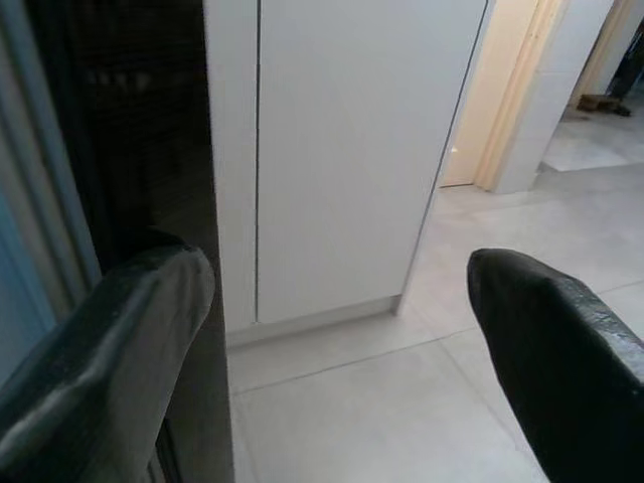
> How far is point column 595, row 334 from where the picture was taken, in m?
0.063 m
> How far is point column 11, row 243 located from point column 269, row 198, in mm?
693 mm
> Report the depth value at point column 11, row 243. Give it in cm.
8.5 cm
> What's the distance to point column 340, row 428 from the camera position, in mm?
868 mm
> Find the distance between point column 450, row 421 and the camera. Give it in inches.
35.2 in
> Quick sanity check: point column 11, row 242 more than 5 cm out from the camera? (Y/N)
Y
